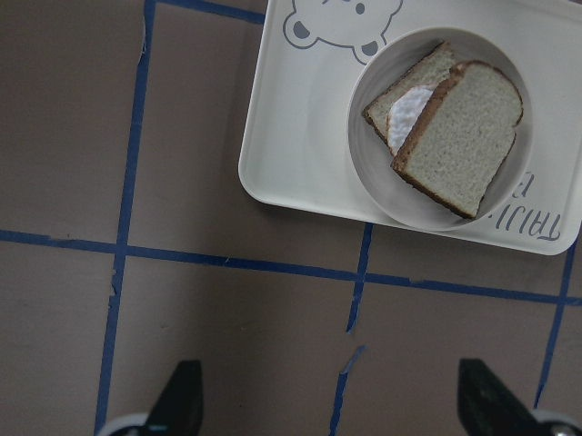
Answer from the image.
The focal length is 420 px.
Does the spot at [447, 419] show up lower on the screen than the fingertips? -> yes
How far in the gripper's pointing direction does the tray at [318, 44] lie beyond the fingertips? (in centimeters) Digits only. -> 27.4
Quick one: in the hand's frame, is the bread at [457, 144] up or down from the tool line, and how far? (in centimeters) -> up by 10.0
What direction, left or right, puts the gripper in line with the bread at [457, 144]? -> right
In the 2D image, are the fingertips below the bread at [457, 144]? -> yes
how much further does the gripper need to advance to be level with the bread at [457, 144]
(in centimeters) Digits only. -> 24.9
